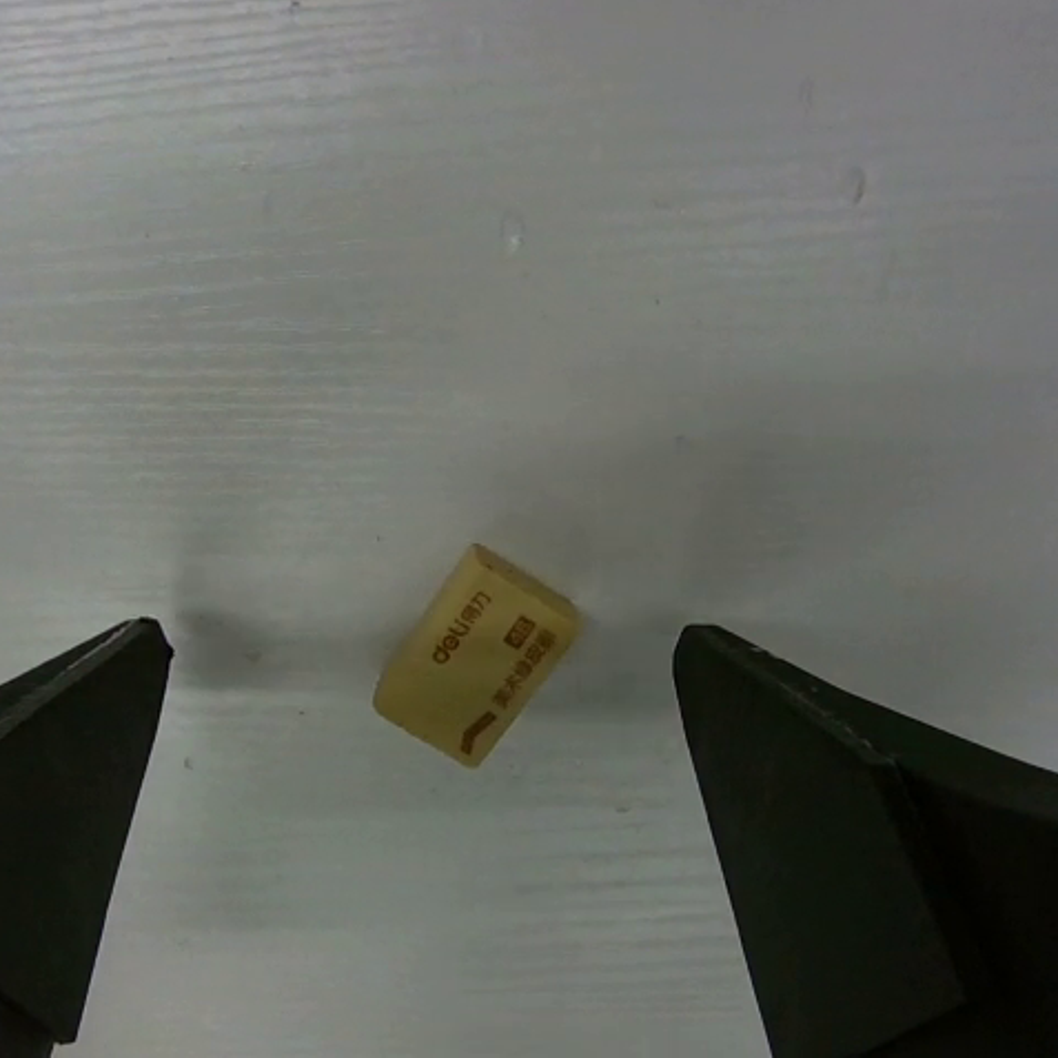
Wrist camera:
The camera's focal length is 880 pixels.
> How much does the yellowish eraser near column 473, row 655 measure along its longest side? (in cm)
Approx. 3.4 centimetres.
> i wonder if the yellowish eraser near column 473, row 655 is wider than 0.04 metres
No.
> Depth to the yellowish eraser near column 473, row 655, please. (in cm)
Approx. 14.5 centimetres.
